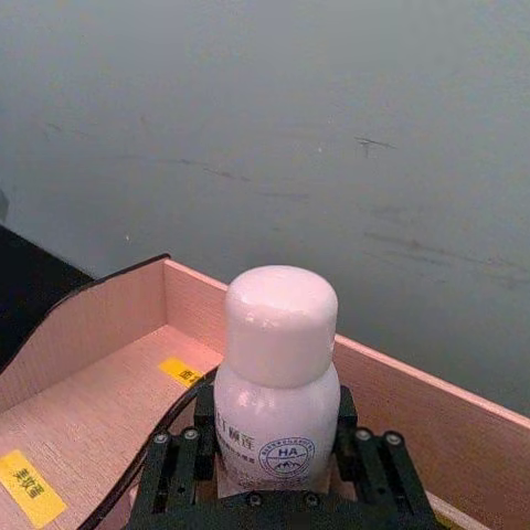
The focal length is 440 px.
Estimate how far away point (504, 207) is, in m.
0.237
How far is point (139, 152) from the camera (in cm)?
42.5
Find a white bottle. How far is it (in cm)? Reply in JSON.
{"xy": [276, 383], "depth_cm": 12.4}
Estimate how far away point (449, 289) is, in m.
0.273
